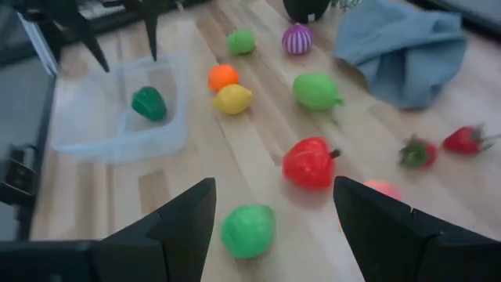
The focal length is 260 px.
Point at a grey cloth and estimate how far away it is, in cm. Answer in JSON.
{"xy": [401, 42], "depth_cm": 34.8}
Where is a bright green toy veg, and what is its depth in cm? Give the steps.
Pixel: (247, 228)
Opposite edges: (221, 231), (274, 231)
Apparent size = 274 - 221 = 53 px
Real size ≈ 5.3 cm
Depth = focal length × real size / apparent size = 260 × 5.3 / 53 = 26.0 cm
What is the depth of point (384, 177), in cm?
29.7
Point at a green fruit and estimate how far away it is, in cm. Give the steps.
Pixel: (149, 104)
Opposite edges: (137, 92), (163, 118)
Apparent size = √((163 - 137)² + (118 - 92)²) = 37 px
Real size ≈ 5.3 cm
Depth = focal length × real size / apparent size = 260 × 5.3 / 37 = 37.2 cm
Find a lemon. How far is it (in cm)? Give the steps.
Pixel: (232, 101)
Opposite edges: (219, 91), (246, 107)
Apparent size = √((246 - 219)² + (107 - 91)²) = 31 px
Real size ≈ 4.6 cm
Depth = focal length × real size / apparent size = 260 × 4.6 / 31 = 38.6 cm
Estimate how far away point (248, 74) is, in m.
0.45
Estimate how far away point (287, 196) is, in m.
0.30
